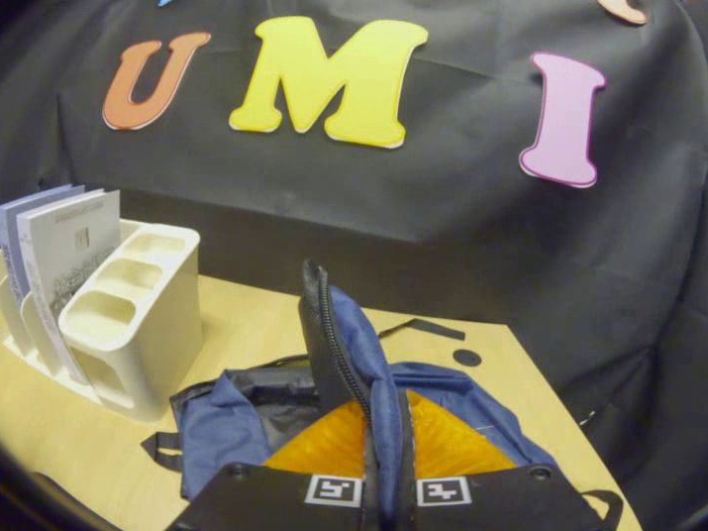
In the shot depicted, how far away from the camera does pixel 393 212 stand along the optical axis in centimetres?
56.9

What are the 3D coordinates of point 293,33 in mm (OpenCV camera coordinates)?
(-147, -539, 472)

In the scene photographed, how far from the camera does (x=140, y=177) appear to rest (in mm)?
581

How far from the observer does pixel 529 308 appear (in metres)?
0.621

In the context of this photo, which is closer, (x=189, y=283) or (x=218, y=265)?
(x=189, y=283)

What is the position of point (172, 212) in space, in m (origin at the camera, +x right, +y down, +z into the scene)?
(-0.400, -0.125, 0.596)

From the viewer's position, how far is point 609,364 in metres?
0.534

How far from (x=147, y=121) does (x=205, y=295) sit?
48.9 cm

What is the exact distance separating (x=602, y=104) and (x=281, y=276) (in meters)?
0.783

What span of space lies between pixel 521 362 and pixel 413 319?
24.6 centimetres

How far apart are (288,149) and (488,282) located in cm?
50.6

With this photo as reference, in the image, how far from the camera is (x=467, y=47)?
1.475 ft

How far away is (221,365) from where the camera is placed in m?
0.421

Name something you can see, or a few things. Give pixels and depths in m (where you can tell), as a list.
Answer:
- table (54, 424)
- schoolbag (352, 355): 0.141 m

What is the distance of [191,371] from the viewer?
39.1 cm

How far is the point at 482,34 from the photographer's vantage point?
0.433 m

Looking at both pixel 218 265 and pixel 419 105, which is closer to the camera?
pixel 419 105
